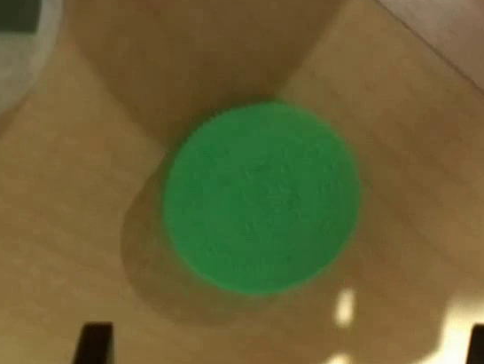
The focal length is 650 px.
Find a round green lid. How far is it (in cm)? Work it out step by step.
Location: (261, 198)
Edges: (189, 270), (331, 128)
Size in the image = √((331 - 189)² + (270 - 128)²) = 201 px
Real size ≈ 6.0 cm
Distance from the camera = focal length × real size / size in the image = 650 × 6.0 / 201 = 19.4 cm
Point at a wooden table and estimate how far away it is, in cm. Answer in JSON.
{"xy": [55, 245], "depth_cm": 21.5}
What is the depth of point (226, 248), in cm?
20.2
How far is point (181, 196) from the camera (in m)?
0.198
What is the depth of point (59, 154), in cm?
20.4
